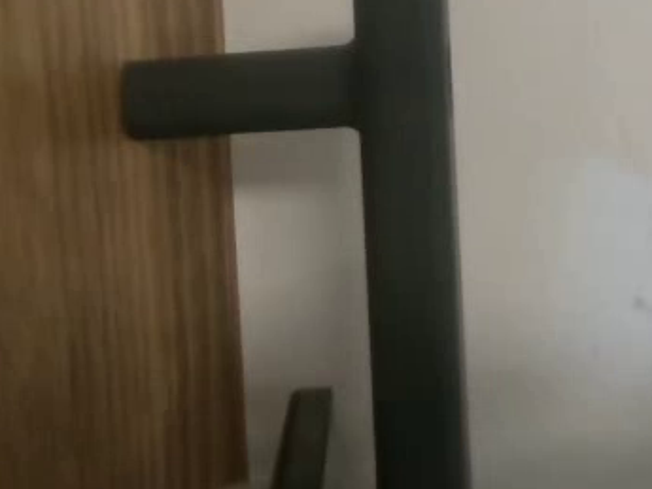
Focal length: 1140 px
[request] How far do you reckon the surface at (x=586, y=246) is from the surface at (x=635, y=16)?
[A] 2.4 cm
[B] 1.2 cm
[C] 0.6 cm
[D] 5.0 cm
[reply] D
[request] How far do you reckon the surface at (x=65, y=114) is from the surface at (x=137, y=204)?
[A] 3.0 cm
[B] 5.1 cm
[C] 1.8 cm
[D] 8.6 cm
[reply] A
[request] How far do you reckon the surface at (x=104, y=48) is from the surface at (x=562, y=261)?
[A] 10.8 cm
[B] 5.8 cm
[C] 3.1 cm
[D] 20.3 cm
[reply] A
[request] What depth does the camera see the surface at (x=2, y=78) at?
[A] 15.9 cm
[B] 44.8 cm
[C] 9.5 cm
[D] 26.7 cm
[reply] A
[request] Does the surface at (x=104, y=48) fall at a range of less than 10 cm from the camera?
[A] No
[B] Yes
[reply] A
